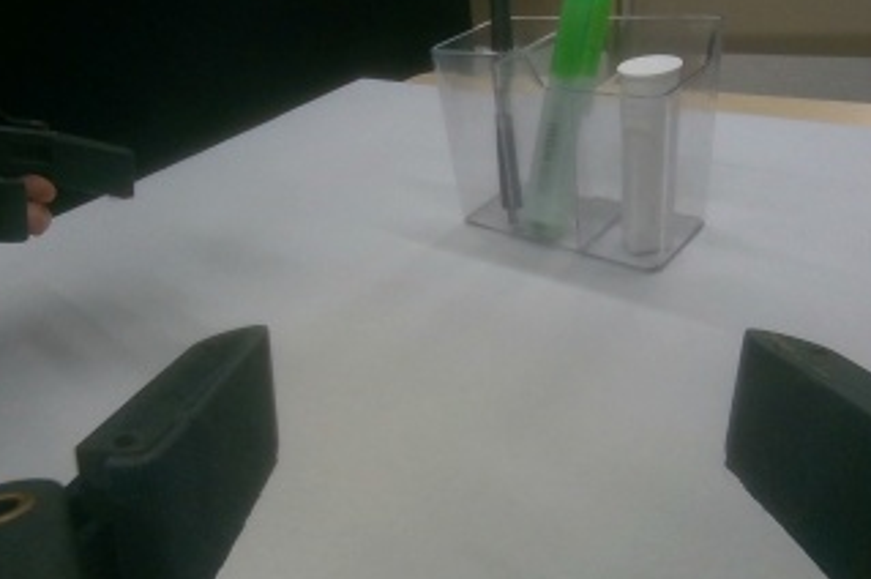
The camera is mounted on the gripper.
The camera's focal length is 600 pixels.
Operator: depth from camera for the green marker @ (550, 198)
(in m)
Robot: About 0.302 metres
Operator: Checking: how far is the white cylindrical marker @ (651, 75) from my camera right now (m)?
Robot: About 0.246 metres
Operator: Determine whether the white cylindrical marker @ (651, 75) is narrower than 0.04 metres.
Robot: Yes
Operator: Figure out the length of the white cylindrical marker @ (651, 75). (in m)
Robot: About 0.087 metres
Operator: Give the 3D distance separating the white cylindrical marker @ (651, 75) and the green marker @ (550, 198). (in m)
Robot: About 0.077 metres
